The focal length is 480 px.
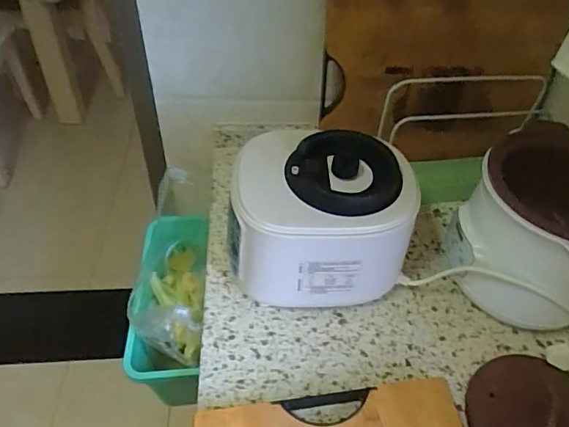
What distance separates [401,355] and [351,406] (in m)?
0.100

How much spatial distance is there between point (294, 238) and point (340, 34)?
0.346m

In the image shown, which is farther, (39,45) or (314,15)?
(39,45)

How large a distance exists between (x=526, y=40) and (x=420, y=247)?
0.364m

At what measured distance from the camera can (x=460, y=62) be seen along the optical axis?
74.3cm

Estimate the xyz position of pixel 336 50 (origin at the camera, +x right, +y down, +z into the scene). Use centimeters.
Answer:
(8.0, -24.9, 73.3)

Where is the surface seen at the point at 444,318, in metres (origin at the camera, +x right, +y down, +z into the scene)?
(0.222, 0.145, 0.650)

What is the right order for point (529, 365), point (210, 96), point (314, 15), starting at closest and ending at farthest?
point (529, 365)
point (314, 15)
point (210, 96)

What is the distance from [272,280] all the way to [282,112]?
0.351 metres

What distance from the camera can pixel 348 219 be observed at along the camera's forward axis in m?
0.546

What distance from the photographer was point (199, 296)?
776mm

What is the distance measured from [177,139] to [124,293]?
34.11 inches

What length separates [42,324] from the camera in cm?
155.4

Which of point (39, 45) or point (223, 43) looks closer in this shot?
point (223, 43)

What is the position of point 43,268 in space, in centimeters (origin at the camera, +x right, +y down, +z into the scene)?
(-102.7, 23.4, 214.3)

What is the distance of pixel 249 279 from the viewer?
61.6 cm

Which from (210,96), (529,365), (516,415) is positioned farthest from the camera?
(210,96)

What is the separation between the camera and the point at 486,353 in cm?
61.3

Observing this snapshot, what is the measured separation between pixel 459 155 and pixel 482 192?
0.223 meters

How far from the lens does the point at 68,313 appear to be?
1.564 m

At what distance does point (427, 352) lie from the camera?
2.006 feet

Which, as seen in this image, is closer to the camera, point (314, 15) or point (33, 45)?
point (314, 15)

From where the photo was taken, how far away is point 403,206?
22.31 inches
